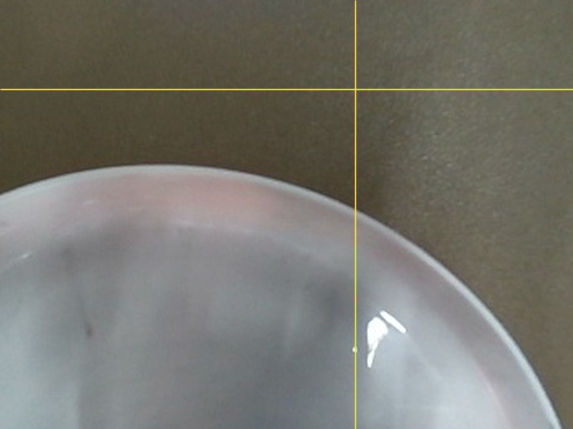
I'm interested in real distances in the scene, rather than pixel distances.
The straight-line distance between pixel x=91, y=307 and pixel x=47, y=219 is two centimetres.
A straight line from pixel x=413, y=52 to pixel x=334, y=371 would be eight centimetres long.
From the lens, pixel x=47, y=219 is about fifteen centimetres away.
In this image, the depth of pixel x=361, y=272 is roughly fifteen centimetres.
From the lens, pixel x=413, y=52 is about sixteen centimetres away.
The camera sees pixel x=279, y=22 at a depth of sixteen centimetres.
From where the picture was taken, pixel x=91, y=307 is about fifteen centimetres away.
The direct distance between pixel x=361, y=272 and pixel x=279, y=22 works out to six centimetres.
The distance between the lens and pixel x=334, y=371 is fifteen centimetres.
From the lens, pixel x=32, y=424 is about fifteen centimetres away.
